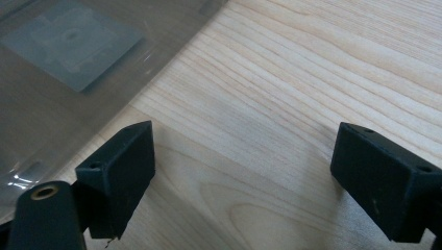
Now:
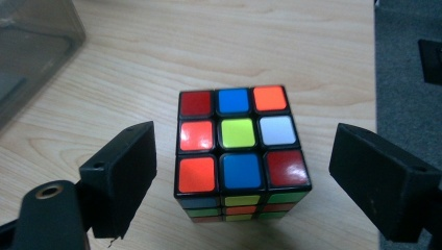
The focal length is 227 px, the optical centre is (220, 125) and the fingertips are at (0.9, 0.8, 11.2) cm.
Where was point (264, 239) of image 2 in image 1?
out of view
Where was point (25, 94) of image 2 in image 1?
[142, 60]
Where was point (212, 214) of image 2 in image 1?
out of view
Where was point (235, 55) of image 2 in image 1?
out of view
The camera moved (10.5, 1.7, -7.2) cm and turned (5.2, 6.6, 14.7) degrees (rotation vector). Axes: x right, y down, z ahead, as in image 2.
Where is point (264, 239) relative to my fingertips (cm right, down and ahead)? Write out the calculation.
Match in image 1: out of view, so can't triangulate
Depth ≈ 13.0 cm
Right of the camera = (x - centre x) · depth / focal length = (264 - 220) · 13.0 / 227 = 2.5 cm
Down from the camera = (y - centre y) · depth / focal length = (239 - 125) · 13.0 / 227 = 6.5 cm
From the fingertips = (right, down, depth) - fingertips = (2.5, 6.5, 13.0) - (0.9, 0.8, 11.2) = (1.6, 5.7, 1.8) cm
If I closed now, would that point be between the fingertips? no
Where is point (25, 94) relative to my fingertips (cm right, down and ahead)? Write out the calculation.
Match in image 1: (142, 60)
Lens distortion: small
Without the rotation = (142, 60) rotated by (-5.2, -6.6, -14.7) degrees = (101, 105)
Parallax in x = 101 - 25 = 76 px
Pixels from centre = 101 - 220 = -119 px
Depth = (focal length · move right - pixels from centre · move ahead) / parallax = (227 · 10.5 - (-119) · (-7.2)) / 76 = (2383.5 - 856.8) / 76 = 1526.7 / 76 = 20.1 cm
Right of the camera = (x - centre x) · depth / focal length = (25 - 220) · 20.1 / 227 = -17.3 cm
Down from the camera = (y - centre y) · depth / focal length = (94 - 125) · 20.1 / 227 = -2.7 cm
From the fingertips = (right, down, depth) - fingertips = (-17.3, -2.7, 20.1) - (0.9, 0.8, 11.2) = (-18.2, -3.5, 8.9) cm
If I closed now, would that point be between the fingertips? no
